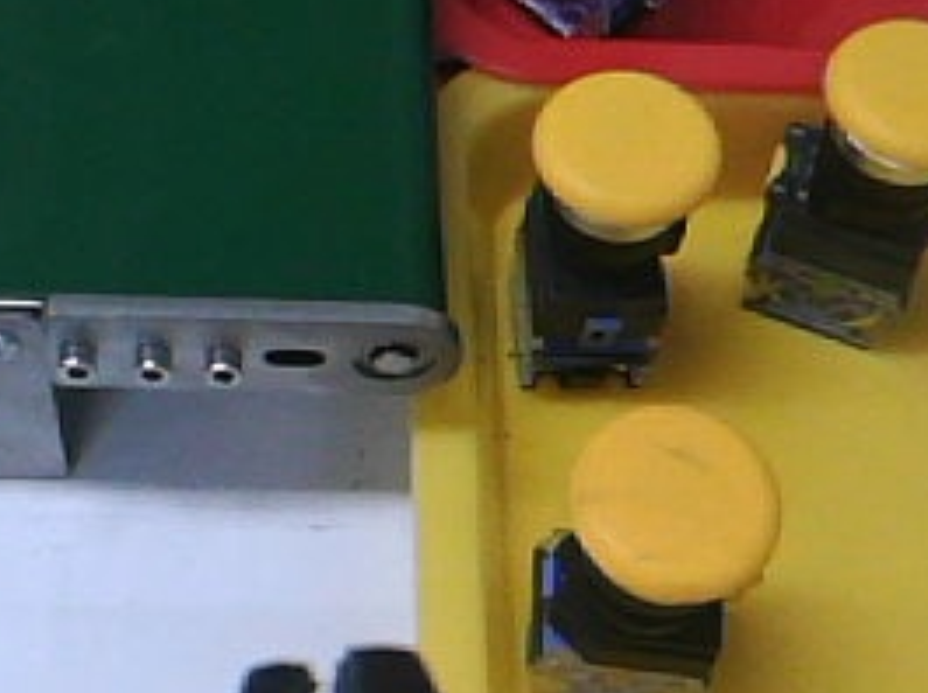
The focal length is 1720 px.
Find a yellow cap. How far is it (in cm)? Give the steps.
Position in the image: (674, 502)
Endpoints: (572, 505), (779, 505)
Span in pixels = 779 − 572 = 207 px
Actual span ≈ 3.6 cm
Distance = focal length × actual span ÷ span in pixels = 1720 × 3.6 ÷ 207 = 29.9 cm
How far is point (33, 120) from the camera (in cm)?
34.8
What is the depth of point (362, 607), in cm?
37.4
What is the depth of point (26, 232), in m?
0.33
